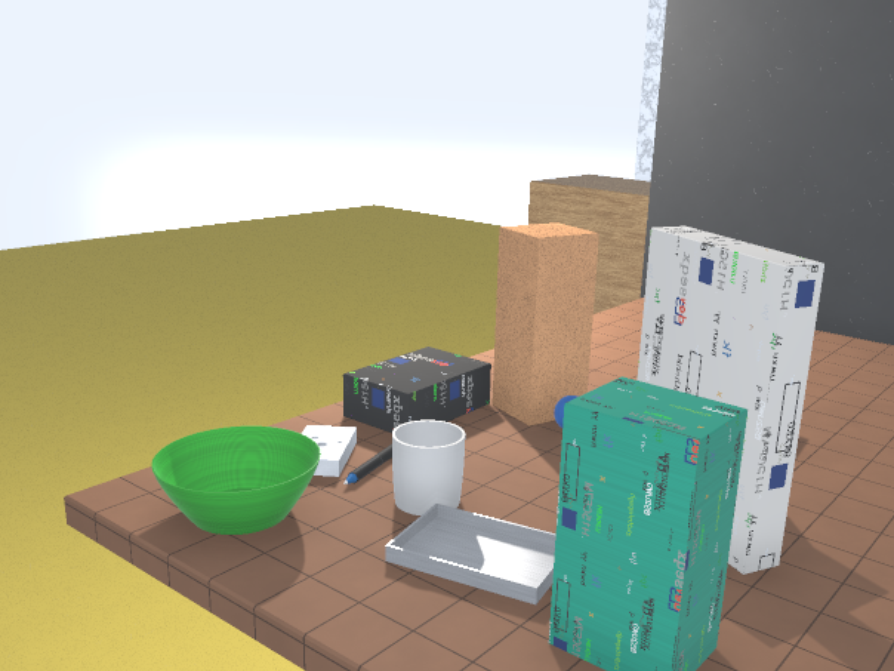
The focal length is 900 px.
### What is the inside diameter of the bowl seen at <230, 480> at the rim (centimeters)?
Around 13.3 centimetres.

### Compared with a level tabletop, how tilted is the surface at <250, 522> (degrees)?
Around 57 deg.

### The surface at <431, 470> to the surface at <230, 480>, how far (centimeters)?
Around 18.9 centimetres.

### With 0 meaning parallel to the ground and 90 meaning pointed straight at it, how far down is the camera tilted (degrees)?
Around 16 deg.

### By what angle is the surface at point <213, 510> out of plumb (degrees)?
Around 28 deg.

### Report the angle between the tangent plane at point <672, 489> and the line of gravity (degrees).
Around 0 deg.

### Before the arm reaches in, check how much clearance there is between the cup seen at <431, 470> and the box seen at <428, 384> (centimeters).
Around 10.9 centimetres.

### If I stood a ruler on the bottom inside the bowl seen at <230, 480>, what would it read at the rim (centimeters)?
Around 4.8 centimetres.

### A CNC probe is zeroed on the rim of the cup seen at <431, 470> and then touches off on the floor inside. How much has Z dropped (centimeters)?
Around 5.7 centimetres.

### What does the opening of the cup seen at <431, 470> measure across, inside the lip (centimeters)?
Around 5.9 centimetres.

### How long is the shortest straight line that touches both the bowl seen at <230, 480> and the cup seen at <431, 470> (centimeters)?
Around 6.1 centimetres.

